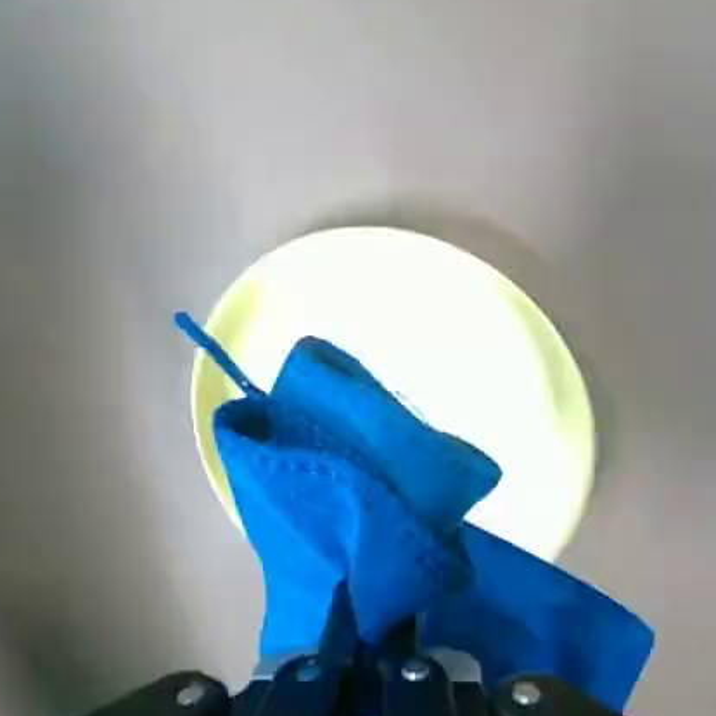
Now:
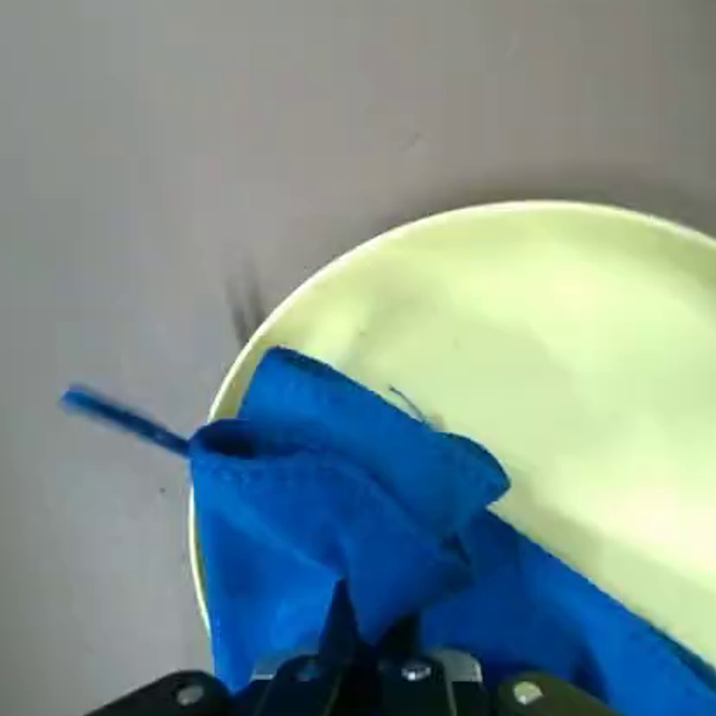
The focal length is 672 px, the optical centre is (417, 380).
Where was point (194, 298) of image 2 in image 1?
[206, 250]
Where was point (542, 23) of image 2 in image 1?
[420, 90]
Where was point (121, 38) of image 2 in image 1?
[159, 79]
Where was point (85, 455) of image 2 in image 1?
[137, 347]
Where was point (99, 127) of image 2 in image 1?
[144, 135]
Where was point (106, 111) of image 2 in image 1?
[149, 125]
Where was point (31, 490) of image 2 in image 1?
[102, 368]
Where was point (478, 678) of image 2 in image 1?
on the gripper
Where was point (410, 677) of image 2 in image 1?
on the gripper
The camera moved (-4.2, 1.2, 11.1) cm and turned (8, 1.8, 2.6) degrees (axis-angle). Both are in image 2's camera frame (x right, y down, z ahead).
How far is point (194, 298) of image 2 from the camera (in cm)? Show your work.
In image 1: (206, 250)
Lens distortion: small
Corrected for the turn = (206, 250) rotated by (-8, -1.8, -2.6) degrees = (183, 355)
Shift in y = 355 - 298 = 57 px
Pixels from centre = 355 - 380 = -25 px
Depth = (focal length × move down - pixels from centre × move ahead) / shift = (672 × 1.2 - (-25) × 11.1) / 57 = (806.4 - (-277.5)) / 57 = 1083.9 / 57 = 19.0 cm
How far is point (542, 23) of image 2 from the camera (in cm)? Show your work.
In image 1: (420, 90)
Lens distortion: small
Corrected for the turn = (420, 90) rotated by (-8, -1.8, -2.6) degrees = (389, 196)
Shift in y = 196 - 23 = 173 px
Pixels from centre = 196 - 380 = -184 px
Depth = (focal length × move down - pixels from centre × move ahead) / shift = (672 × 1.2 - (-184) × 11.1) / 173 = (806.4 - (-2042.4)) / 173 = 2848.8 / 173 = 16.5 cm
